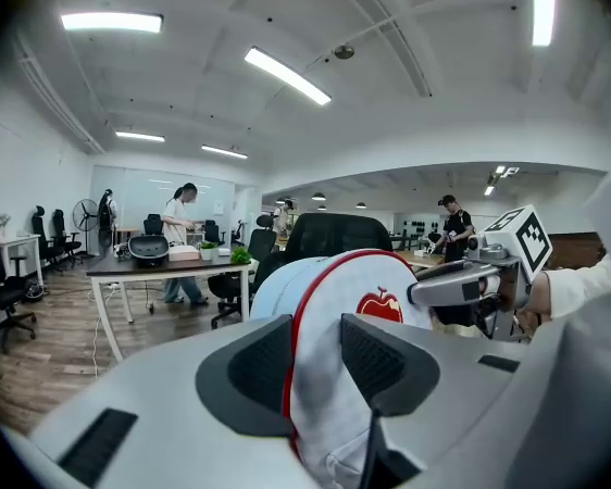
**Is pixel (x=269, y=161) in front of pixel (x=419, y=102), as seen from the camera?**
No.

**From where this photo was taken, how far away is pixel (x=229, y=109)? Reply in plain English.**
3.04 m or so.

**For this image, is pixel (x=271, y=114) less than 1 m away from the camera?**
No.

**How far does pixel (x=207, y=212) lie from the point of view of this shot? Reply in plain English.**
4.68 m, roughly.

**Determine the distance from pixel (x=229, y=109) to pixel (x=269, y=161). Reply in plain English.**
Just about 2.71 m.

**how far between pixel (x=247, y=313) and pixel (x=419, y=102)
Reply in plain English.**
Just about 3.93 m.

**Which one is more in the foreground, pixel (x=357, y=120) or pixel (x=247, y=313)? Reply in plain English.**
It looks like pixel (x=247, y=313) is nearer.

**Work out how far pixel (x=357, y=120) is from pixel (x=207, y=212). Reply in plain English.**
Somewhere around 4.82 m.

